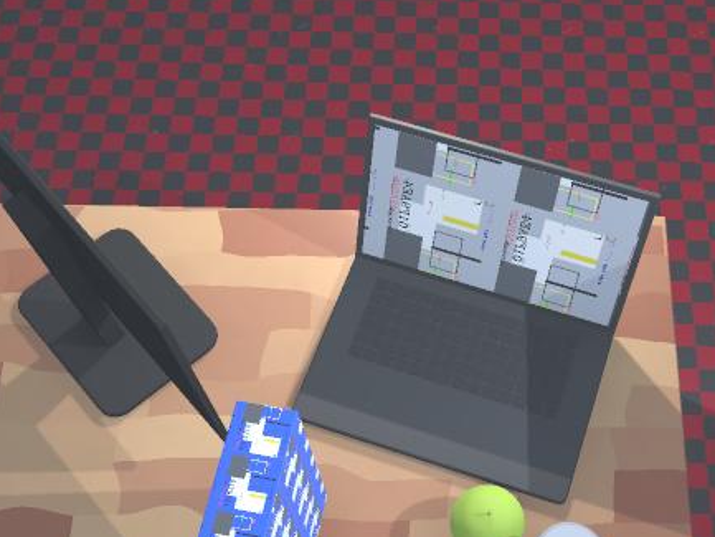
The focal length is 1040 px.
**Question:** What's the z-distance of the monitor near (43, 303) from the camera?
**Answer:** 4.4ft

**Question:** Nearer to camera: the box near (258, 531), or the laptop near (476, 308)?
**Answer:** The box

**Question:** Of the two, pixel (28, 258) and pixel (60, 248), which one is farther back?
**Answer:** Pixel (28, 258)

